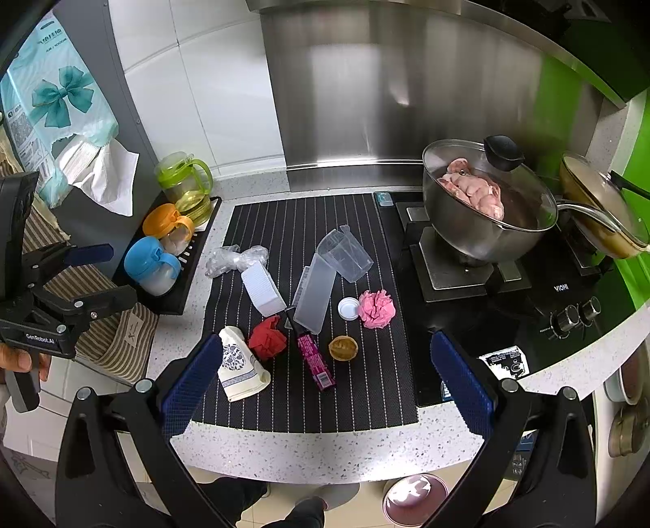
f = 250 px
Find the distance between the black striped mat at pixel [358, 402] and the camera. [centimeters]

27.7 centimeters

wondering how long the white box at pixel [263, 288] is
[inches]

3.1 inches

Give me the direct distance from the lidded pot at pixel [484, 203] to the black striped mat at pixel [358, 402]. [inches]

12.1 inches

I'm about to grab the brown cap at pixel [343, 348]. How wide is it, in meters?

0.039 meters

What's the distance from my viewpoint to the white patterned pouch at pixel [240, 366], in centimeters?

30.5 centimeters

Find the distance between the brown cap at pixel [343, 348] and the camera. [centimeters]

31.1 centimeters

